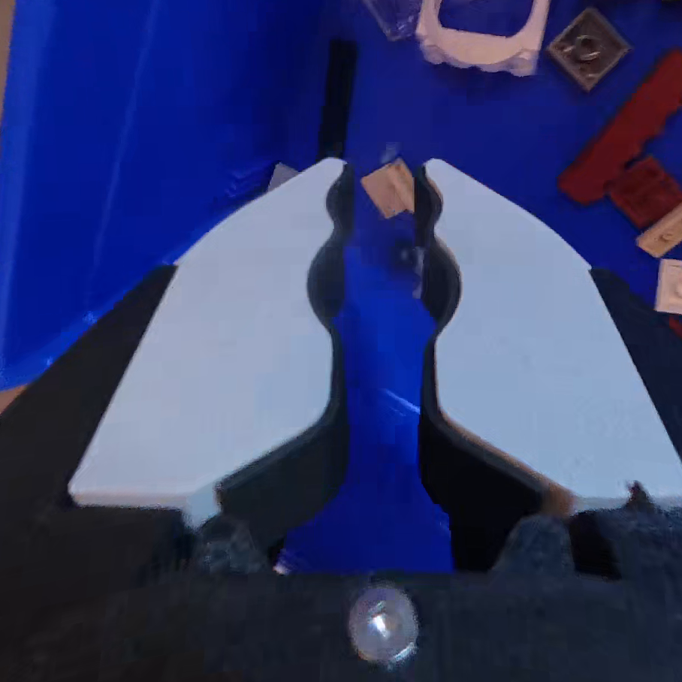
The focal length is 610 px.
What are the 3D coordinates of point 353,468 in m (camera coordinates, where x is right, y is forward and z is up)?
(0.004, 0.162, -0.029)

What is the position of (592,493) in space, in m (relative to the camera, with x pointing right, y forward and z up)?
(0.027, 0.067, -0.015)

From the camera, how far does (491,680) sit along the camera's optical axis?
0.173ft

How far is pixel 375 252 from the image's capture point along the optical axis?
0.20 meters

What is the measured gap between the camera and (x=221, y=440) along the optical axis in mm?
74

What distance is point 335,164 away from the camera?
0.12 meters

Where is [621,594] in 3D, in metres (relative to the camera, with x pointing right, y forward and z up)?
(0.024, 0.056, -0.021)

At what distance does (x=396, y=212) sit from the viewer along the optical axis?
0.19 m

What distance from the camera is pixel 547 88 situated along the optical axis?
0.512 feet

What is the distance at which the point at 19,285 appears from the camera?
13.0 cm

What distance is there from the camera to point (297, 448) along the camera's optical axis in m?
0.07

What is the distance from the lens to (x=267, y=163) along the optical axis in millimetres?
194
